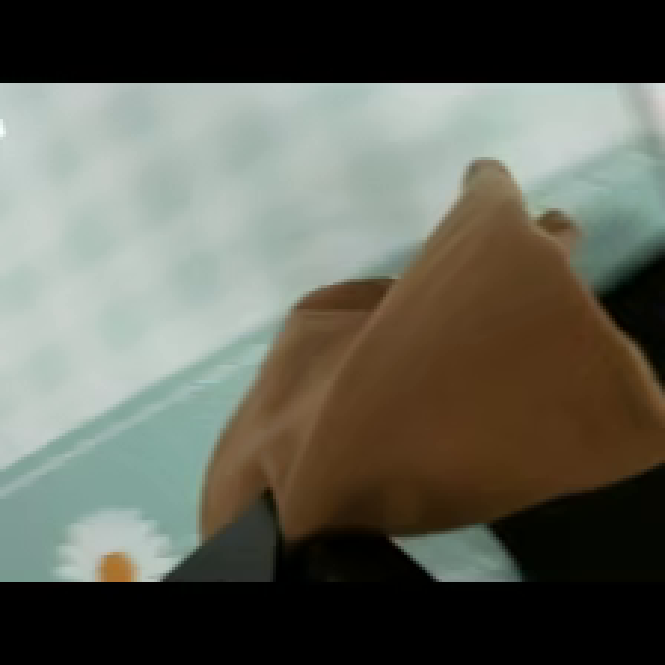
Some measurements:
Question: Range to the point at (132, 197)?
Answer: 58.0 cm

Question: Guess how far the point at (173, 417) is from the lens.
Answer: 57.8 cm

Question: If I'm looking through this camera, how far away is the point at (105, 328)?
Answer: 59.6 cm

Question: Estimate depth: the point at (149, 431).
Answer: 58.6 cm

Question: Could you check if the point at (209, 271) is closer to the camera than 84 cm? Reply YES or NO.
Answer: YES

